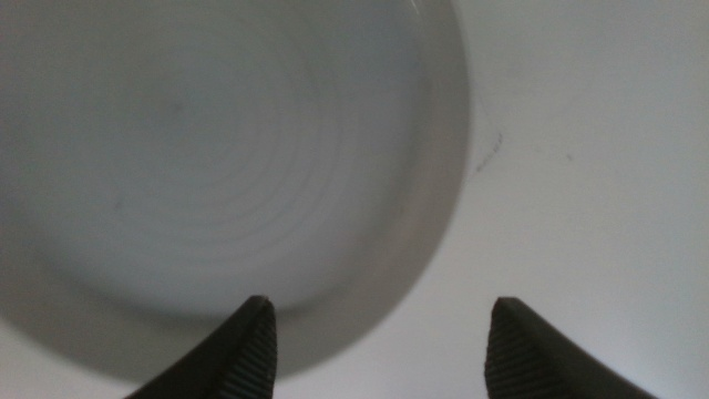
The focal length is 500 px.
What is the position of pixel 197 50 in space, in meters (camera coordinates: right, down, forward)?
(-0.053, -0.050, 0.169)

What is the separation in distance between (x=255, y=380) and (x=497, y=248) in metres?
0.11

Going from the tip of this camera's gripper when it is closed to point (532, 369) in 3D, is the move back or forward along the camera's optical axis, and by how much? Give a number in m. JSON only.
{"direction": "back", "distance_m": 0.025}

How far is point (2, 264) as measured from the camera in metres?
0.18

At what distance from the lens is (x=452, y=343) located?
0.19 m

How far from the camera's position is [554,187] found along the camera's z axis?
179 mm

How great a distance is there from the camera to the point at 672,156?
6.77 inches

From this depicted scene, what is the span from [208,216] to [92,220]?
0.144 feet

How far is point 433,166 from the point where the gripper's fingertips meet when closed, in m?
0.07

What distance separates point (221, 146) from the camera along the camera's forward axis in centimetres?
17.5

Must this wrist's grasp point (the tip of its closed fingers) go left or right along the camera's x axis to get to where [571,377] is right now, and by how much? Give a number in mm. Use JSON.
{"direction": "right", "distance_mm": 29}

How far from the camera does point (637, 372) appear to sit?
0.19 m

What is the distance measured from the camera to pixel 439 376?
192 millimetres

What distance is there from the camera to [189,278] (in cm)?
18.8

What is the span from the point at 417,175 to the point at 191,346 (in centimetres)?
11.1

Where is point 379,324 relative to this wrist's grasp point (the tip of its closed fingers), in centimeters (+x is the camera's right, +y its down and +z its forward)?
(0.2, 1.5, 6.7)

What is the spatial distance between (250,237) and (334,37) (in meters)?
0.08

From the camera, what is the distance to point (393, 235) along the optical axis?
181mm

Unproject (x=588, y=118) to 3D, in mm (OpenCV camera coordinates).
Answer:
(80, -27, 172)

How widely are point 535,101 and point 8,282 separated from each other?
19.7cm

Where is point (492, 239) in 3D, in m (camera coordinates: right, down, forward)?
(0.050, 0.015, 0.182)

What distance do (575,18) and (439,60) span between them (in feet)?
0.15
